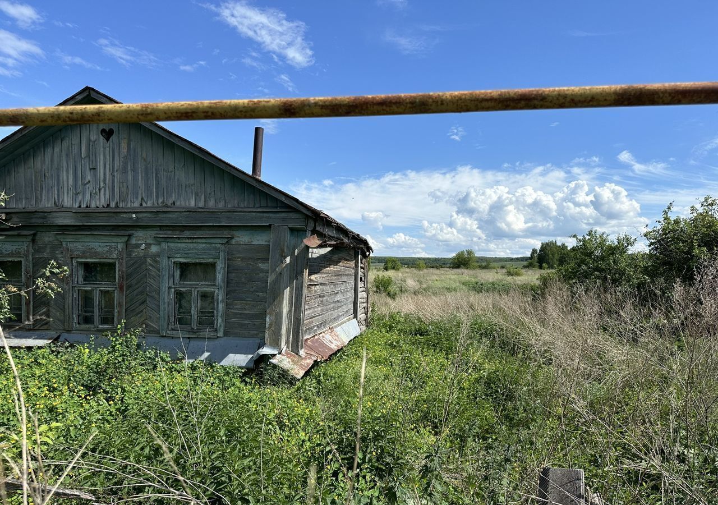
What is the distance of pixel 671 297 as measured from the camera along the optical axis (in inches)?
371

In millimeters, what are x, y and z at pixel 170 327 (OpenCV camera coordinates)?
(-3699, 1468, 7965)

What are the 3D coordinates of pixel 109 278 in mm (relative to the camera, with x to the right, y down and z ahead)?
(-5181, 542, 8445)

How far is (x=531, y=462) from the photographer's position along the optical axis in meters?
3.66

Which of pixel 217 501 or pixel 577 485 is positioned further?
pixel 217 501

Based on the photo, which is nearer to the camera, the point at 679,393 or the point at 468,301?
the point at 679,393

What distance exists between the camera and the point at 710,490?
2.94 m

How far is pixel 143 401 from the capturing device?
12.9ft

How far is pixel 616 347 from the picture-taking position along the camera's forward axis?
22.8ft

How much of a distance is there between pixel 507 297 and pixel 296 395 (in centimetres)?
1120

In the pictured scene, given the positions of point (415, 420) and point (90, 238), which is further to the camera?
point (90, 238)

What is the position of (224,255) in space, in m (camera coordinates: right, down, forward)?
(-2.62, 0.05, 7.92)

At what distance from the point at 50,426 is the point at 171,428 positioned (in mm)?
1179

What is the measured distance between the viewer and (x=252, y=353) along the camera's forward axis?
7.51m

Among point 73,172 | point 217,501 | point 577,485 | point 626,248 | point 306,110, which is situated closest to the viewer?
point 306,110

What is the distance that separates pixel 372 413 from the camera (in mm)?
4430

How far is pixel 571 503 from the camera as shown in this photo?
6.92 feet

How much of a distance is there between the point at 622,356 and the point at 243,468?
18.2 ft

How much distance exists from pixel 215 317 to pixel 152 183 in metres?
2.98

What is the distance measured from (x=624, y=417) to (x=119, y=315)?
8694 millimetres

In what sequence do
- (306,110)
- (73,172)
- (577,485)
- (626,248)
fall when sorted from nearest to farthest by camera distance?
(306,110), (577,485), (73,172), (626,248)

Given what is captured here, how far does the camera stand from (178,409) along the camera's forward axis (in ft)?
11.6

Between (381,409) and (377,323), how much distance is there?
10575 mm
